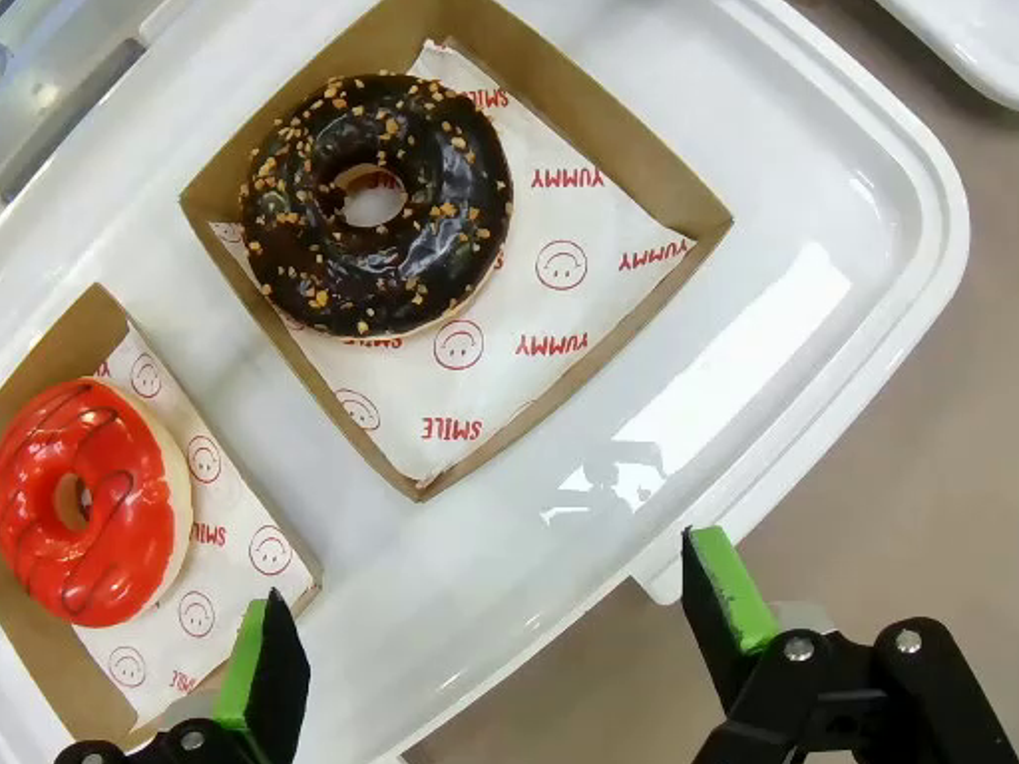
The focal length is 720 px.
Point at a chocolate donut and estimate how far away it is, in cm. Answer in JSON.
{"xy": [387, 279], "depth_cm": 22.3}
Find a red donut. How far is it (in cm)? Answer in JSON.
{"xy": [108, 570], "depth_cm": 23.4}
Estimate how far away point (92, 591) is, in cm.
23.4
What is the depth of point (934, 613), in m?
0.199
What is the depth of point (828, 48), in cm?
20.9
